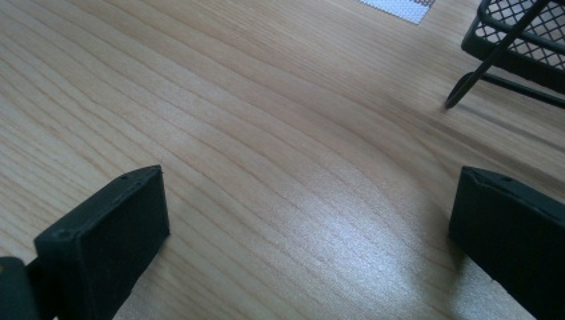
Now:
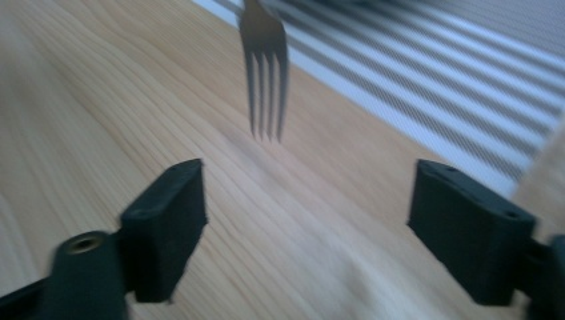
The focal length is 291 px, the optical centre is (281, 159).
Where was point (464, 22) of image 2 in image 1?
out of view
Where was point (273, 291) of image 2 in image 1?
[144, 158]
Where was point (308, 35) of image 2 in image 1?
out of view
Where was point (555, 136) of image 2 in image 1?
out of view
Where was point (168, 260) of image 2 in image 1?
on the gripper
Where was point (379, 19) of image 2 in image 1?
out of view
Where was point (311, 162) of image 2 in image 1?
[190, 19]
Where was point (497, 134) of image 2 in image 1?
out of view
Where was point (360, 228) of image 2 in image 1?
[251, 77]
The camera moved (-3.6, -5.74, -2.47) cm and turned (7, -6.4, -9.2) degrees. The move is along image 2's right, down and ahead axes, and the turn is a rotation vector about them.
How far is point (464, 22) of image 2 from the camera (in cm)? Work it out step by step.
Same point in image 1: out of view, so can't triangulate
Depth by eye: about 25.7 cm
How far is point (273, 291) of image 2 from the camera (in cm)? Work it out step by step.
Same point in image 1: (144, 158)
Lens distortion: small
With the camera's turn undone = (144, 158) rotated by (-7, 6.4, 9.2) degrees = (181, 174)
Shift in y = 174 - 291 = -117 px
Pixels from centre = 174 - 159 = 15 px
Depth = (focal length * move down - pixels from centre * move ahead) / shift = (291 * (-5.74) - 15 * (-2.47)) / (-117) = (-1670.34 - (-37.05)) / (-117) = -1633.29 / (-117) = 14.0 cm
